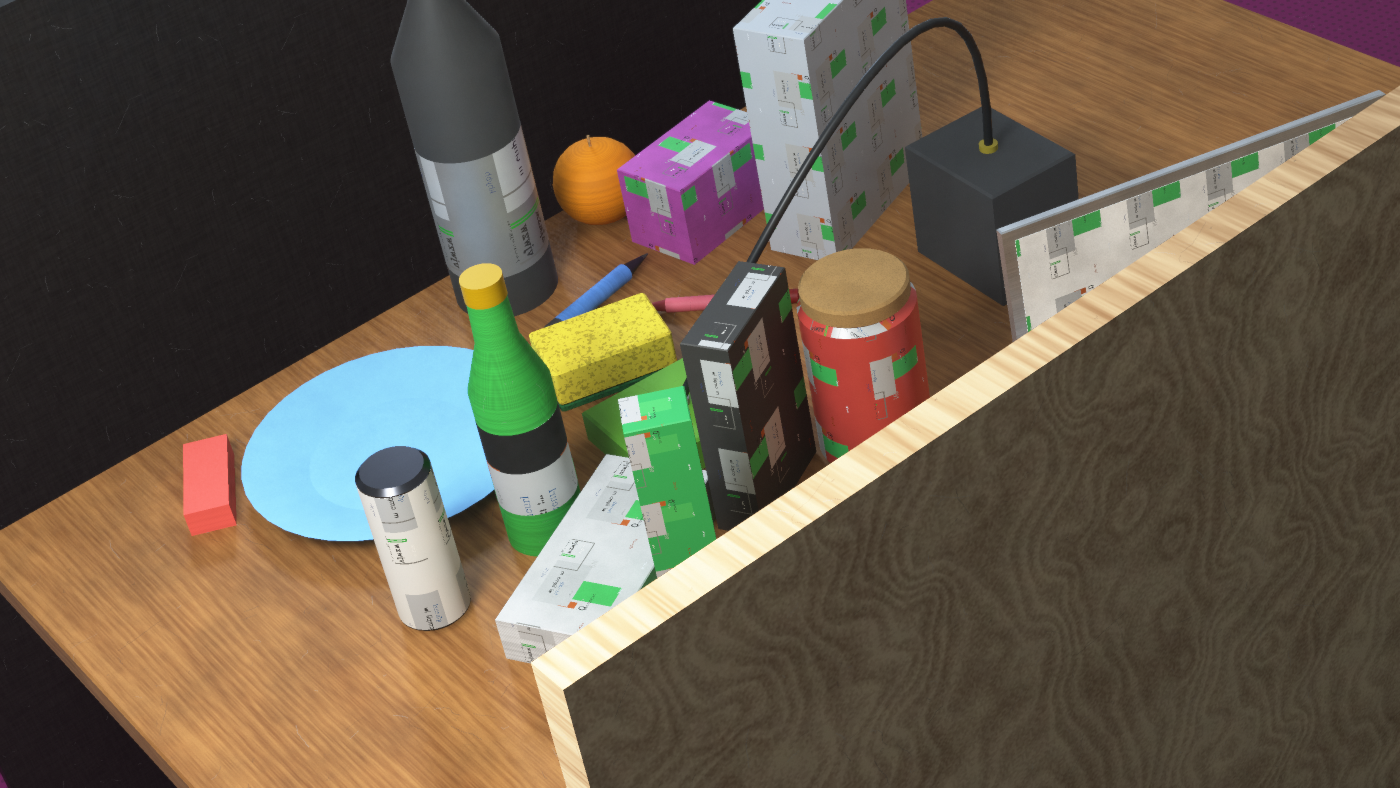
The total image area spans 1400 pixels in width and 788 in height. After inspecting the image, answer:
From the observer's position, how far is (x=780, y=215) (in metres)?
1.700

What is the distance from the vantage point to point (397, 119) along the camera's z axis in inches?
90.96

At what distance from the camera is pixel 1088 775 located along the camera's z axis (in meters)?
1.083

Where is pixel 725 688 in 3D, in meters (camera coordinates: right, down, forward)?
(0.010, 0.111, 0.891)

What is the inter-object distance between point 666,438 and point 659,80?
1.049 metres

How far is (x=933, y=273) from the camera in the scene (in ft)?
6.288

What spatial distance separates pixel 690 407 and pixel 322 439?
1.000ft

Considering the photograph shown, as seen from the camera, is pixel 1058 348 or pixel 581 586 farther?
pixel 581 586

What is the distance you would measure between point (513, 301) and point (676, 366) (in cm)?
19.7

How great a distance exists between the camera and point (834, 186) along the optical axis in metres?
1.911

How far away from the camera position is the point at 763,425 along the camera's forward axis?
5.466ft

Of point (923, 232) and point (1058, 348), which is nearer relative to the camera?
point (1058, 348)

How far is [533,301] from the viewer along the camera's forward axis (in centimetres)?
196.4

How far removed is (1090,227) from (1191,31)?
23.02 inches

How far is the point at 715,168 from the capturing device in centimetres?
196.0

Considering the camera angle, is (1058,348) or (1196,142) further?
(1196,142)

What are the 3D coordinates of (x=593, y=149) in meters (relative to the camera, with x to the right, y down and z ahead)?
(-0.091, -0.208, 2.014)

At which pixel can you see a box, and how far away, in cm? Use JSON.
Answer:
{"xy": [801, 98], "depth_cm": 185.5}
